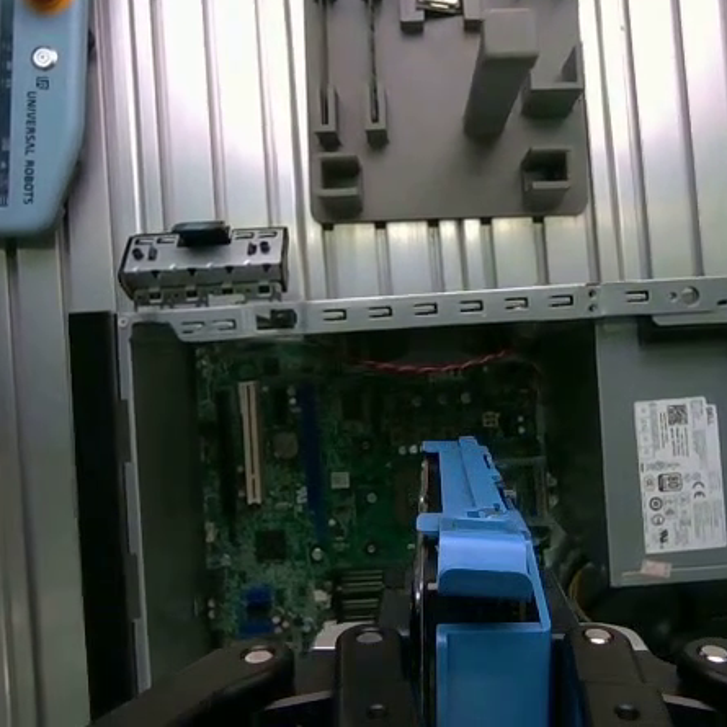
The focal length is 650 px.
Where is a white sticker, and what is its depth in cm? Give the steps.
Pixel: (680, 445)
Edge pixels: (675, 398), (687, 552)
Size in the image = √((687 − 675)² + (552 − 398)²) = 154 px
Actual size ≈ 7.8 cm
Depth = focal length × actual size / size in the image = 650 × 7.8 / 154 = 32.9 cm
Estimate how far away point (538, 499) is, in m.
0.454
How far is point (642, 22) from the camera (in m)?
0.498
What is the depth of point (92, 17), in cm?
48.6
